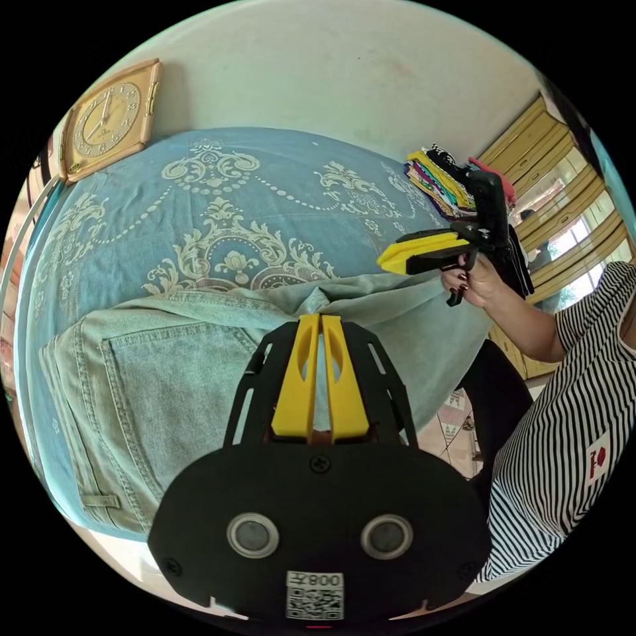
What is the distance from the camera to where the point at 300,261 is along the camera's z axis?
0.349 m

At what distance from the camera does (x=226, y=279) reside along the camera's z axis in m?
0.281

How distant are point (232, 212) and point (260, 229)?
8.0 centimetres

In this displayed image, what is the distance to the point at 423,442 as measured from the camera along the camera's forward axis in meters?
1.037

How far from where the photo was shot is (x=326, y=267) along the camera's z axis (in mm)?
367

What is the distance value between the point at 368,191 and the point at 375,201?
0.182ft

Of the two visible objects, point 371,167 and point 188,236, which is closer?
point 188,236

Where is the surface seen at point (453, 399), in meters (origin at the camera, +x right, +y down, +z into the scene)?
(1.127, 0.642, 1.282)

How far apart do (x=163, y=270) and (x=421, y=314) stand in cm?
53.7

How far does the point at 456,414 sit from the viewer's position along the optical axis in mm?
1256

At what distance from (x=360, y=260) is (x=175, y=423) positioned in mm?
456

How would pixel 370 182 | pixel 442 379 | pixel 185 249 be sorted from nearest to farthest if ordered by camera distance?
pixel 185 249 → pixel 442 379 → pixel 370 182

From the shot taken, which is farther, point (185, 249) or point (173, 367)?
point (185, 249)

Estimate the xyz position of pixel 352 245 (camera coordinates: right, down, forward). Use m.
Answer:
(0.076, -0.191, 0.424)

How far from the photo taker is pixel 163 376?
0.183m

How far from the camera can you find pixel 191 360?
0.207m

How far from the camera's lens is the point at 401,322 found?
1.225 feet

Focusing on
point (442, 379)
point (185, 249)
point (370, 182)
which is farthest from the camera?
point (370, 182)

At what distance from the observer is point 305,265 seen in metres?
0.350

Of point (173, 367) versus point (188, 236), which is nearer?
point (173, 367)

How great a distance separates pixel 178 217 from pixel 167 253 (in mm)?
100

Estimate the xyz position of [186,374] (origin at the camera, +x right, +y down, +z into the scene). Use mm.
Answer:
(-175, 65, 199)

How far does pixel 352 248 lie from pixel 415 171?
3.136ft
